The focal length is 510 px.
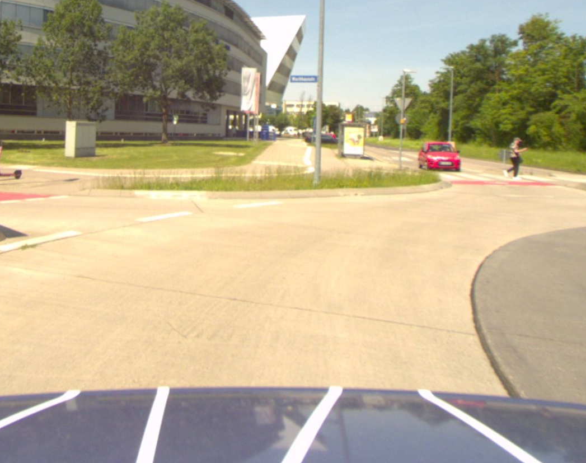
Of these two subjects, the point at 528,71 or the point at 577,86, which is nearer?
the point at 577,86

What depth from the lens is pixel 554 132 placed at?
57.9 meters

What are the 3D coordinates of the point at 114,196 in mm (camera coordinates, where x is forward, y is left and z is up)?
(11988, 4435, 770)

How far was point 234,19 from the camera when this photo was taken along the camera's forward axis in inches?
2620

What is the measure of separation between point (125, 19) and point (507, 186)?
3604 cm

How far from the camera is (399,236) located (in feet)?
32.8

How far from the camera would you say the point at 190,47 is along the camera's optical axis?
37.8m

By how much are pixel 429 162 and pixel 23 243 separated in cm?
2491

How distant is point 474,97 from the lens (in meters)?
84.7

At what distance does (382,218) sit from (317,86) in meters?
4.70

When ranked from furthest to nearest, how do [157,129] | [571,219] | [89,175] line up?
[157,129] > [89,175] > [571,219]

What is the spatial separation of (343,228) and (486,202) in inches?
303

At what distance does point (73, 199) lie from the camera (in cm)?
1173

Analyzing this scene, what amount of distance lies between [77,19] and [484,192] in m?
25.5

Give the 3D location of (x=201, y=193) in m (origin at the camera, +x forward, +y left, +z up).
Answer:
(13.54, 2.51, 0.97)

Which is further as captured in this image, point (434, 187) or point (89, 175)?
point (434, 187)

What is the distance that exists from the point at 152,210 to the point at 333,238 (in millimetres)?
3950

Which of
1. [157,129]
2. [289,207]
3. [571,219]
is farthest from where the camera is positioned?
[157,129]

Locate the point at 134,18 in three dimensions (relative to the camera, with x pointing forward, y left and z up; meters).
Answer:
(44.76, 15.23, 20.33)

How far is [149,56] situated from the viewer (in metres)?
33.9

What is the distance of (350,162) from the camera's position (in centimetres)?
3370

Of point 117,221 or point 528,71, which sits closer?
point 117,221

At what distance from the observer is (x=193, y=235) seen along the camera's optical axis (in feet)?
28.8
